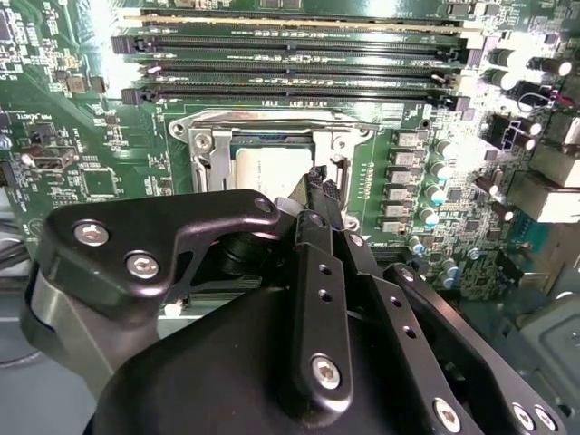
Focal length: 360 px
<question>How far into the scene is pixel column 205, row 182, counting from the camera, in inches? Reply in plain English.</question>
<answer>Pixel column 205, row 182 sits 7.4 in from the camera.</answer>
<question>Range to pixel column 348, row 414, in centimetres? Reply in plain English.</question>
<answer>From the viewpoint of this photo, pixel column 348, row 414 is 6.5 cm away.</answer>
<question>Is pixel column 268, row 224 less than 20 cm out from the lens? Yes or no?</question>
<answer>Yes</answer>
